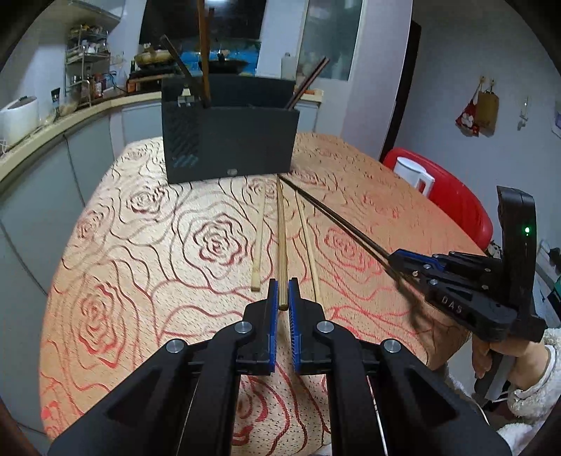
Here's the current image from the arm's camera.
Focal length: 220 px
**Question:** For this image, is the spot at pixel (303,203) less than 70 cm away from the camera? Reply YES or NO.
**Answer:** YES

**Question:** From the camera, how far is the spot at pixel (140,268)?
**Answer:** Around 17.5 cm

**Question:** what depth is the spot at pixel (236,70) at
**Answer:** Around 101.2 cm

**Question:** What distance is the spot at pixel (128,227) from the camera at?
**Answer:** Around 21.3 cm

